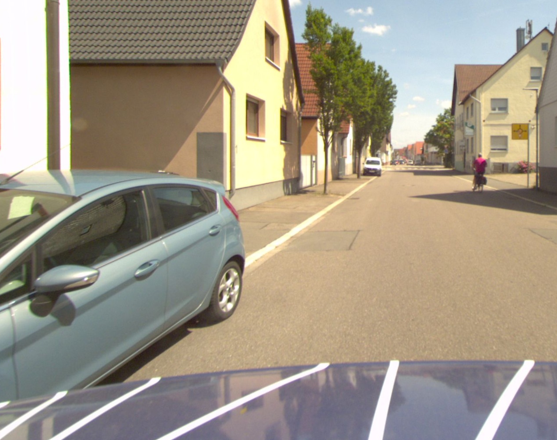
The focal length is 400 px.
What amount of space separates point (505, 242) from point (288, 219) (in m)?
6.05

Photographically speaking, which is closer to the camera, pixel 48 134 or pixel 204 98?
pixel 48 134

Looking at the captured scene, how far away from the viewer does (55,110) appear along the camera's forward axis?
20.2 feet

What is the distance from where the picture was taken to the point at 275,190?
15452 millimetres

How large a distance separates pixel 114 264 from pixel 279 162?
1258cm

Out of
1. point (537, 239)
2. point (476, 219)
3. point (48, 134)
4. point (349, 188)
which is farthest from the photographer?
point (349, 188)

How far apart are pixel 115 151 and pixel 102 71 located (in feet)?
6.78

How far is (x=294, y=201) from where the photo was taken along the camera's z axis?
15.7 metres

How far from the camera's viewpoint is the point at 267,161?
14460 mm

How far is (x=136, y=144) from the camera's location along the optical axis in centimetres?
1167

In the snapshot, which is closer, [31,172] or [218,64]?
[31,172]

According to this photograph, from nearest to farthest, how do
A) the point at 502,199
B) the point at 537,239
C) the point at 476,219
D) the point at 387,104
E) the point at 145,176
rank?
the point at 537,239
the point at 476,219
the point at 145,176
the point at 502,199
the point at 387,104

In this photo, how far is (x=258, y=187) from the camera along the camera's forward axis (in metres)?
13.8

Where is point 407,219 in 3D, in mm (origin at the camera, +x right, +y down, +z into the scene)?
(3609, 53, 10750)

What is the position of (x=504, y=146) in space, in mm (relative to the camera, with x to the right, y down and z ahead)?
(20835, -6510, 32685)

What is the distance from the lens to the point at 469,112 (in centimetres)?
3896

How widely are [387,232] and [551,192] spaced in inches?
429

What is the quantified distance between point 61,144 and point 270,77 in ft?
30.5

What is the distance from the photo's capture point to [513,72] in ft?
102

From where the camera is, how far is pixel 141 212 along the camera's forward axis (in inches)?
137

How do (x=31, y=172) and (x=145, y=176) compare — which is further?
(x=145, y=176)

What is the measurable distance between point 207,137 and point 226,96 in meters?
1.20

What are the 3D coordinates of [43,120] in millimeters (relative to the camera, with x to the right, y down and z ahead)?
(-2749, -1275, 5833)
